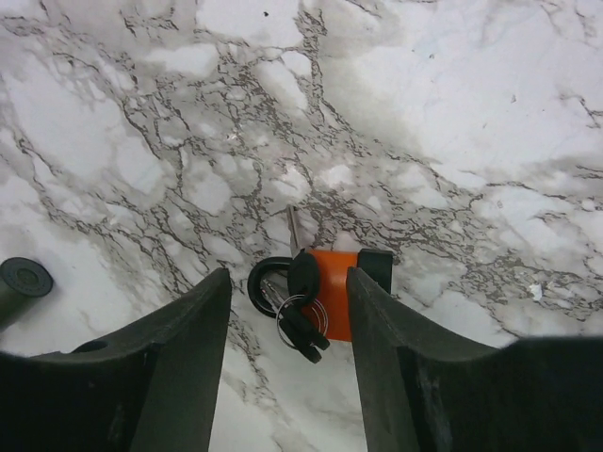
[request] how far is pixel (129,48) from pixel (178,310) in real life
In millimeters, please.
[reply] 170mm
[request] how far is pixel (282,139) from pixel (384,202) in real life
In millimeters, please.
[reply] 62mm
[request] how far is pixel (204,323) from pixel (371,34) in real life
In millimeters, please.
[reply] 157mm
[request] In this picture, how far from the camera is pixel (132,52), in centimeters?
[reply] 20.1cm
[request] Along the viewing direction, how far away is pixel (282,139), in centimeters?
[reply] 19.2cm
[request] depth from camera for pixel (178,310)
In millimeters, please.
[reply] 99mm
